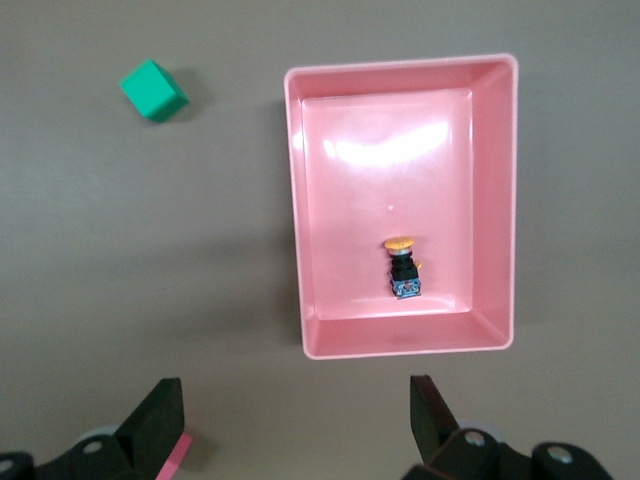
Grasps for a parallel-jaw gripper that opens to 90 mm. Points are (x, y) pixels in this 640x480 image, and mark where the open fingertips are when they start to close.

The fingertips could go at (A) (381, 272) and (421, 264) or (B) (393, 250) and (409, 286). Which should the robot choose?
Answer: A

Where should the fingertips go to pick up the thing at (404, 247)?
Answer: [[382, 270], [421, 263]]

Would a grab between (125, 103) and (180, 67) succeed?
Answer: Yes

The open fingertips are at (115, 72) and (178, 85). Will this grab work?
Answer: No

